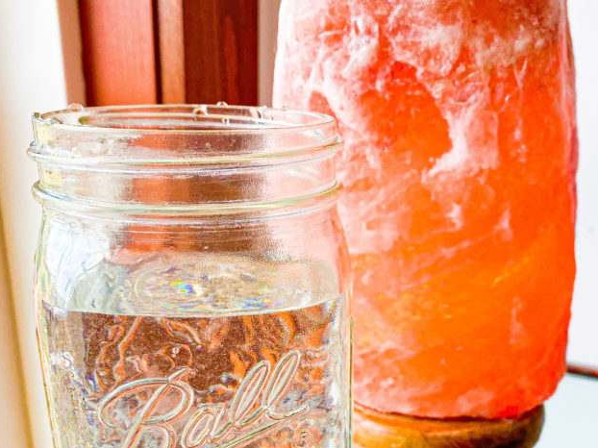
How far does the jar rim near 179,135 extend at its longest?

Roughly 8.7 centimeters.

